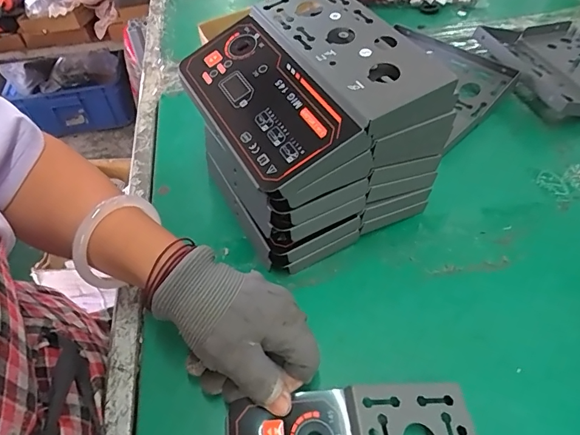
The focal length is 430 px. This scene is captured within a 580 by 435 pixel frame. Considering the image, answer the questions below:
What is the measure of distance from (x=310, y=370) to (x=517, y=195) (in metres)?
0.25

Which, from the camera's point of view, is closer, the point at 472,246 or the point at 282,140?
the point at 282,140

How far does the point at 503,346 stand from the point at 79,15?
1.39 meters

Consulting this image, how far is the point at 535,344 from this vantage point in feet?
1.04

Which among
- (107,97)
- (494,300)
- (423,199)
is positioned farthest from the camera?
(107,97)

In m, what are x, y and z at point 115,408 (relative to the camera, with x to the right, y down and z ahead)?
(-0.120, 0.130, 0.295)

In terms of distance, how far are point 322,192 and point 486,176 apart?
0.626 feet

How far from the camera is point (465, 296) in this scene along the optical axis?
13.41 inches

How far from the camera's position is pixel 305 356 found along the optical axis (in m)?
0.27

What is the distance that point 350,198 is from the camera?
324 mm

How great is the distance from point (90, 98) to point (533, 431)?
5.219 ft

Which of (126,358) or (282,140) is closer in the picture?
(282,140)

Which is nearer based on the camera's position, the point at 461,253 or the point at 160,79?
the point at 461,253

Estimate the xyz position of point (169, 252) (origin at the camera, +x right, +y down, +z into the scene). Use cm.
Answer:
(-7.8, 2.3, 27.6)

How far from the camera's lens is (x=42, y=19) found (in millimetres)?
1222

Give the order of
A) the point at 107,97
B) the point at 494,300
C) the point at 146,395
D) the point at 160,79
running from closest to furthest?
1. the point at 146,395
2. the point at 494,300
3. the point at 160,79
4. the point at 107,97

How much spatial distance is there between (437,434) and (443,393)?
2.5 centimetres

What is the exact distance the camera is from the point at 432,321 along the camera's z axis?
0.33 m

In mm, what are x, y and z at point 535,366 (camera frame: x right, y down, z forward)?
(162, 99, 308)

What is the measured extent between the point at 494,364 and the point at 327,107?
0.678 ft

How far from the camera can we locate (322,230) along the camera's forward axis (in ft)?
1.09

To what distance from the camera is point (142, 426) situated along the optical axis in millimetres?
290

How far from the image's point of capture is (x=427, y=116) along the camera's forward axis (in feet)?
0.98
